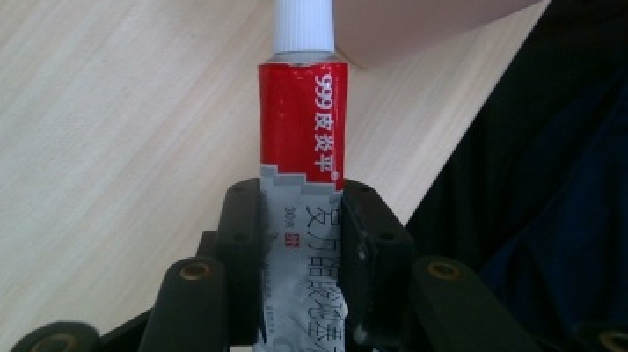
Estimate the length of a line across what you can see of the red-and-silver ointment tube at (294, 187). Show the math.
True size ≈ 2.0 cm
Opposite edges: (262, 187), (342, 187)
Size in pixels = 342 − 262 = 80 px
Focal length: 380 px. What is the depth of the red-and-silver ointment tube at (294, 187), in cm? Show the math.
Depth = focal length × true size ÷ size in pixels = 380 × 2.0 ÷ 80 = 9.5 cm
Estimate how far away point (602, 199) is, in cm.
29.7
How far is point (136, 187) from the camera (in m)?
0.19
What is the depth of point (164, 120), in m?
0.19
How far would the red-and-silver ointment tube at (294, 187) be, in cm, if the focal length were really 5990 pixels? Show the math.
Depth = focal length × true size ÷ size in pixels = 5990 × 2.0 ÷ 80 = 149.8 cm
